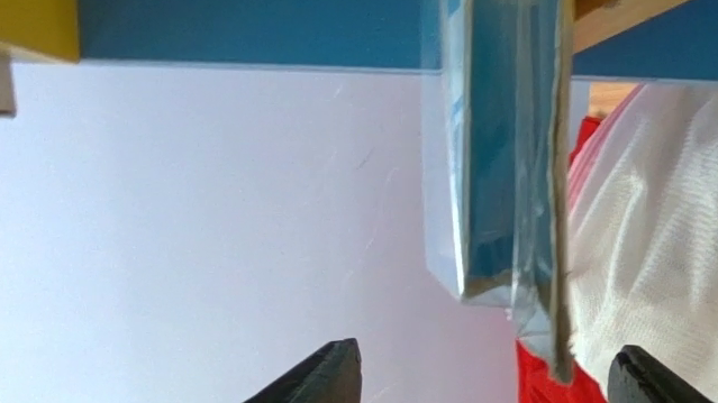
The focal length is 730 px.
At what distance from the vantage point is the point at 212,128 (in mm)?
668

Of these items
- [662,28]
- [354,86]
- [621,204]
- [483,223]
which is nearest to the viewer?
[483,223]

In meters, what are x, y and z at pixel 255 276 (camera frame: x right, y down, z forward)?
(-0.092, 0.070, 0.686)

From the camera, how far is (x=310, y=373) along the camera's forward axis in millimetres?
127

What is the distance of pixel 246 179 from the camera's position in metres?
0.674

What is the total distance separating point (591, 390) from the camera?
1.481 ft

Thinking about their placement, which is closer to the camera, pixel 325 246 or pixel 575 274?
pixel 575 274

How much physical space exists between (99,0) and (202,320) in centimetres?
49.9

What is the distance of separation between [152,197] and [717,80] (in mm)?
541

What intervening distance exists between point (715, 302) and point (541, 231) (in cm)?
18.4

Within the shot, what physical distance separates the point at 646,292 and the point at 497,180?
0.613ft

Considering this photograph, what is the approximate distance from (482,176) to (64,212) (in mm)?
627

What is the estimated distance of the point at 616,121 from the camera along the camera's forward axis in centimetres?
30.6

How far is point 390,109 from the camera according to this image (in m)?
0.662

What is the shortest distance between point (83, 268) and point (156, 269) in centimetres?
6.2

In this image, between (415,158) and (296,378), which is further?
(415,158)

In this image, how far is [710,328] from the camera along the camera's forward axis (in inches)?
10.18

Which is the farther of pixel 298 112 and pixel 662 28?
pixel 298 112

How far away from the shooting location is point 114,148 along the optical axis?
672mm

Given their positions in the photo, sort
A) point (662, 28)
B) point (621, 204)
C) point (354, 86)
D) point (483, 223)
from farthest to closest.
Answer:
point (354, 86) → point (621, 204) → point (662, 28) → point (483, 223)

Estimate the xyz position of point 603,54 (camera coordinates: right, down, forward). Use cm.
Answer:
(7.7, -4.7, 22.4)

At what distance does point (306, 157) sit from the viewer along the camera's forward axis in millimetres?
670

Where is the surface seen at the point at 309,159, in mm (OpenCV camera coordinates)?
(-41, -36, 670)
